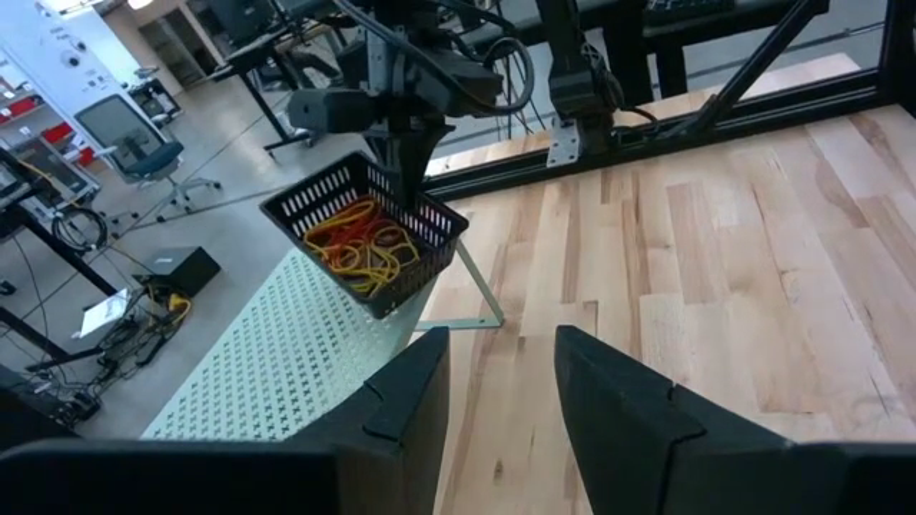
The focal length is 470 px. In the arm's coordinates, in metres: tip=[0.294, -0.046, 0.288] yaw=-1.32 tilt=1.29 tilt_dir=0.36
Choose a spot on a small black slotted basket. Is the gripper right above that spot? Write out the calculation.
Small black slotted basket: pixel (371, 236)
Going straight down, the gripper lands: below the picture
Offset right in the picture ≈ -0.146 m
Offset up in the picture ≈ 0.279 m
Picture right, in the arm's axes = (cos(yaw), sin(yaw)) = (cos(-1.32), sin(-1.32)) = (0.248, -0.969)
Picture up, in the arm's axes = (-sin(yaw), cos(yaw)) = (0.969, 0.248)
Move = offset right × picture right + offset up × picture up = -0.146 × (0.248, -0.969) + 0.279 × (0.969, 0.248) = (0.234, 0.211) m
Target = tip + move = (0.294, -0.046) + (0.234, 0.211) = (0.528, 0.165) m
Length of the move = √(0.234² + 0.211²) = 0.315 m
Lined up (within 0.02 m)? 0.315 ≥ 0.02, so no
